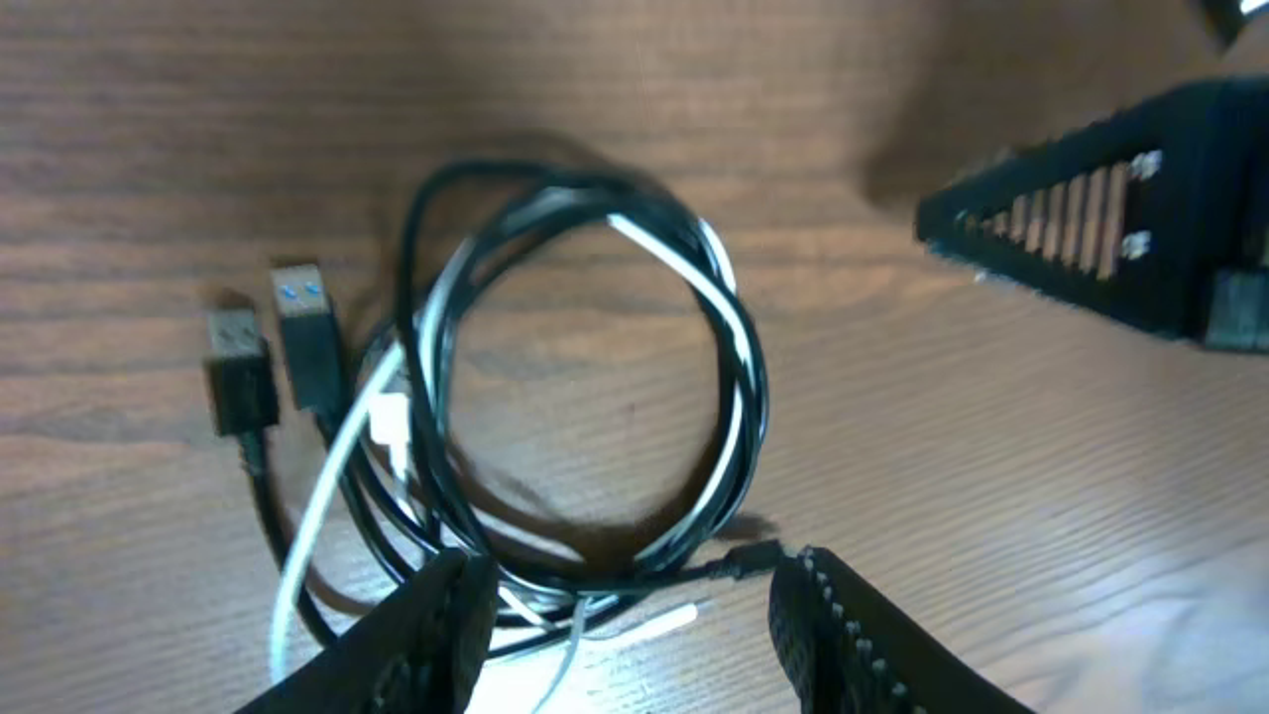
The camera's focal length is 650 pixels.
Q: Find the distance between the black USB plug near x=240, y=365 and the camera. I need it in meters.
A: 0.177 m
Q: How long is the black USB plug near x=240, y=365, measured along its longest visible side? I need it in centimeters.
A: 3.4 cm
